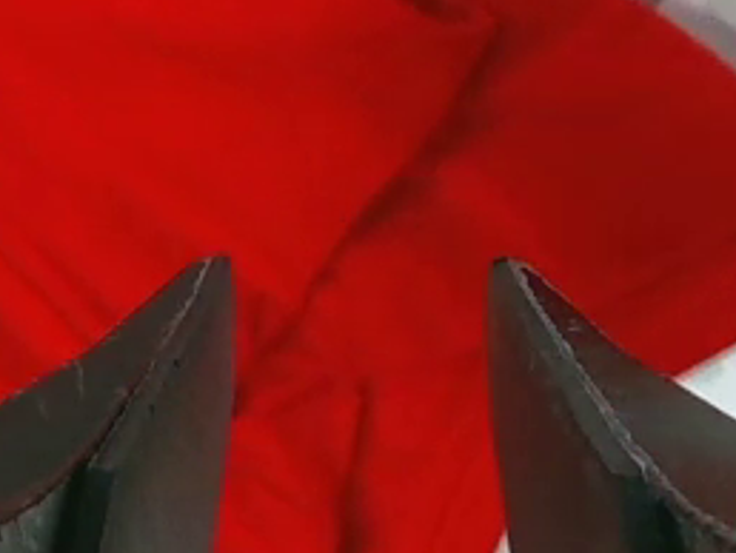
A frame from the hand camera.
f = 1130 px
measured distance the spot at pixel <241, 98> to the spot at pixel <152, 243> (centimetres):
5
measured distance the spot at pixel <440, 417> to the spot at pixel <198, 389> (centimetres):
13
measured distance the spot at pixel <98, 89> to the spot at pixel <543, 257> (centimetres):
9
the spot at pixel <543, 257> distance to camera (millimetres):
198
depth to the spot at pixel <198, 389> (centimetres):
12
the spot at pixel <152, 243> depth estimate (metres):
0.23
